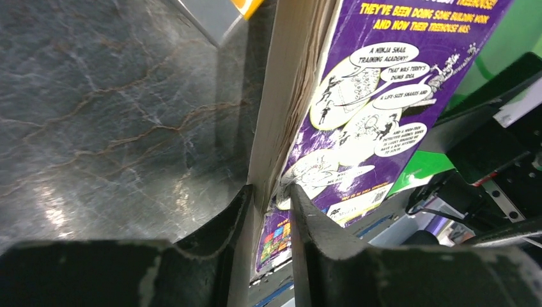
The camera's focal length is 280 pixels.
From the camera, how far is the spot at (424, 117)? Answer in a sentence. Looking through the camera, the spot at (424, 117) is about 173 millimetres away.
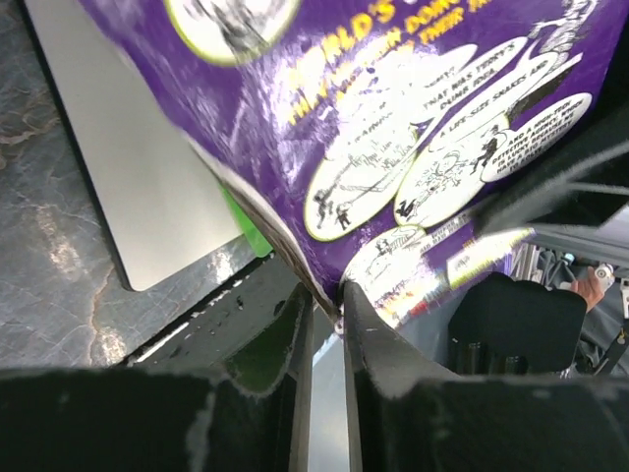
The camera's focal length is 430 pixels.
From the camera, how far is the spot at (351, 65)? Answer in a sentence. Looking through the camera, the spot at (351, 65) is about 92 millimetres away.
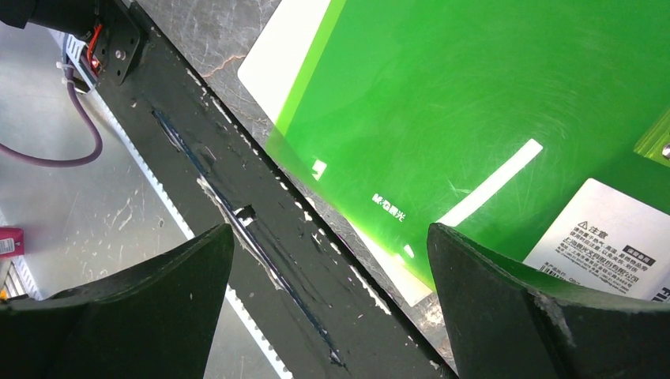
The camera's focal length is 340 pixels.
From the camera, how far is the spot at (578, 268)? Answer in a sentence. Looking through the camera, the spot at (578, 268) is about 156 millimetres away.
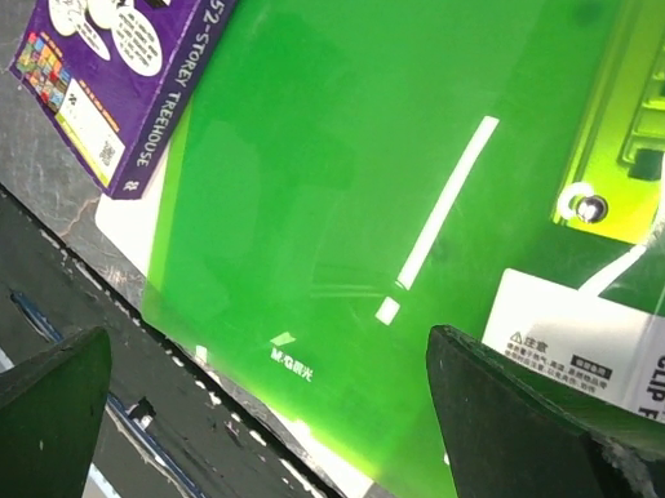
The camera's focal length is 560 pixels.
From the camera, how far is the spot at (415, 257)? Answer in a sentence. Looking through the camera, the spot at (415, 257) is about 209 millimetres away.
